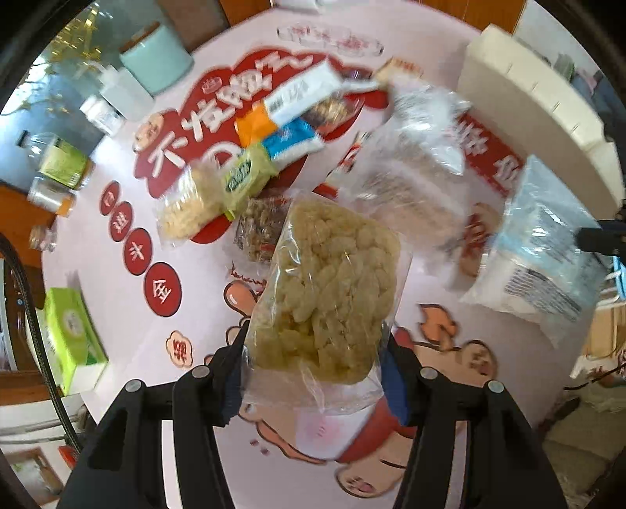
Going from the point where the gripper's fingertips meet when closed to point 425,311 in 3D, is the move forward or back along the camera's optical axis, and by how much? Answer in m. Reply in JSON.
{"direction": "forward", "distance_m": 0.066}

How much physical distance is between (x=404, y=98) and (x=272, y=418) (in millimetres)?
337

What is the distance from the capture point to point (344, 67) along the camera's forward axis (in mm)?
254

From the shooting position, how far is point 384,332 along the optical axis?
10.0cm

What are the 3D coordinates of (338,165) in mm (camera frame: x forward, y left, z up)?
(227, -27, 101)

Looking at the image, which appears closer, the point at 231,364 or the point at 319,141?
the point at 231,364

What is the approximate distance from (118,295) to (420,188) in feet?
1.14

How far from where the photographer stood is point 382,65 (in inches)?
9.81

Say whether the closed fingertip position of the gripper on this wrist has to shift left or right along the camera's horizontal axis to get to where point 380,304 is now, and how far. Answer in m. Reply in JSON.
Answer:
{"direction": "right", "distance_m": 0.030}

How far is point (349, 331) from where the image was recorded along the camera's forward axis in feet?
0.31

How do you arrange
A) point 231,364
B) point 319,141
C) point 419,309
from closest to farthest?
point 231,364 < point 419,309 < point 319,141

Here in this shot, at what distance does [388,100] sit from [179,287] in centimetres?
32.6

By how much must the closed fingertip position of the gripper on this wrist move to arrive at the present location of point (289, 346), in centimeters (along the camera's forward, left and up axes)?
(-3.8, 0.9, 0.2)

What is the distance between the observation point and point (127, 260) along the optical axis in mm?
241

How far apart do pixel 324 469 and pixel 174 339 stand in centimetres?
20.9

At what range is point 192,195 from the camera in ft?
0.65

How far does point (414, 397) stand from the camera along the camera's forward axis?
6.6 cm

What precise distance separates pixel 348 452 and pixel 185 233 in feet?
0.88

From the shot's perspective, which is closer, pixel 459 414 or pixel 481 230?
pixel 459 414

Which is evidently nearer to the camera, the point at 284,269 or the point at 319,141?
the point at 284,269

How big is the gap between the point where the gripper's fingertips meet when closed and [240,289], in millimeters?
110

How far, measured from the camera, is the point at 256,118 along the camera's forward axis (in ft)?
0.73

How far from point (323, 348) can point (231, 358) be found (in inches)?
1.44

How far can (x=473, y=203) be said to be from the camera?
207 mm

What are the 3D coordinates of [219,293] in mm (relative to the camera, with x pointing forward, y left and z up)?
(220, 89, -27)

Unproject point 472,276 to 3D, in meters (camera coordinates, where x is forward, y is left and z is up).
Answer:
(0.196, -0.157, -0.011)

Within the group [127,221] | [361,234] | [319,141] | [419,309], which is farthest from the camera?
[127,221]
